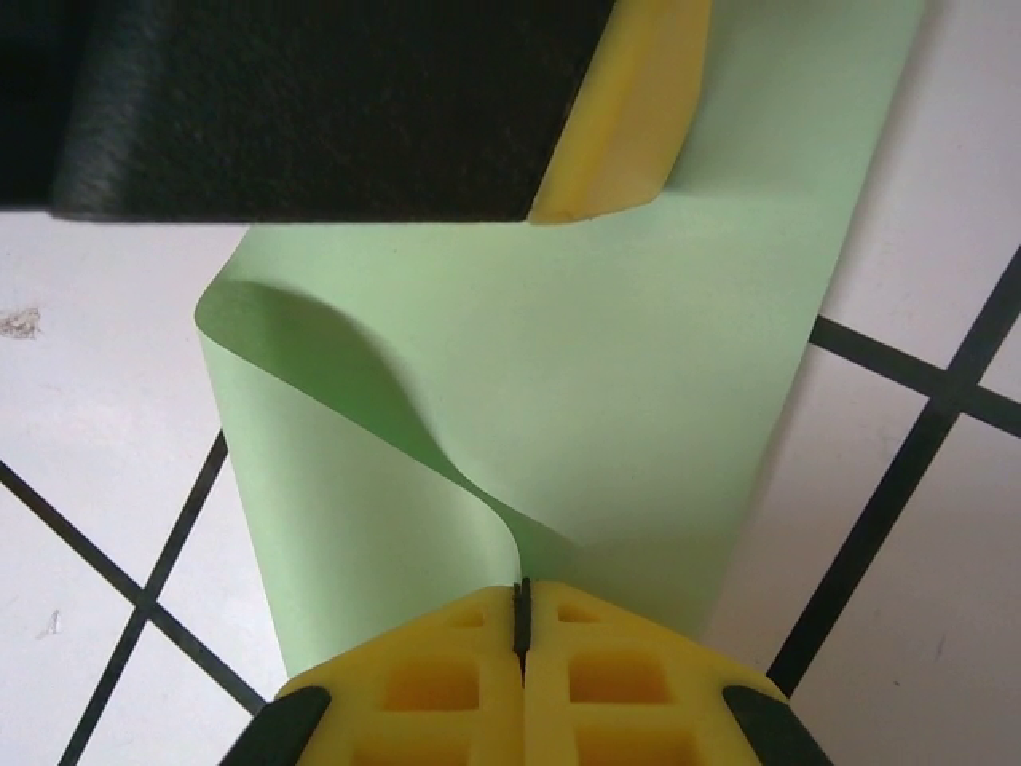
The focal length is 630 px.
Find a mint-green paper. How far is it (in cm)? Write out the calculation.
Position in the image: (455, 402)
Edges: (210, 367), (819, 304)
Span in the image = √((819 - 210)² + (367 - 304)²) = 612 px
Physical span ≈ 10.6 cm
Depth = focal length · physical span / span in the image = 630 · 10.6 / 612 = 10.9 cm
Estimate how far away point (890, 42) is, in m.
0.086
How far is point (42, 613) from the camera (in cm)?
13.1
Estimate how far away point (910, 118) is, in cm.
8.5
